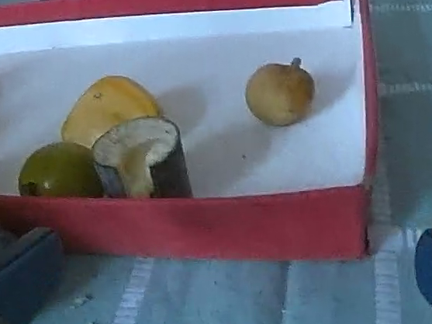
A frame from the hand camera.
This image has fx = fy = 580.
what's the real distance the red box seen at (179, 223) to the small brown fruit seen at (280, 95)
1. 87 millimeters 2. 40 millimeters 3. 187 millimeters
1. 87 millimeters
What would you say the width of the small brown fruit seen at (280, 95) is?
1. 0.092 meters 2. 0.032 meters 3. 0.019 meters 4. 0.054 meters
2. 0.032 meters
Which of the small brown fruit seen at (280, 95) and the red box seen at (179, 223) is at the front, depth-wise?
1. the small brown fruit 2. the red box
2. the red box
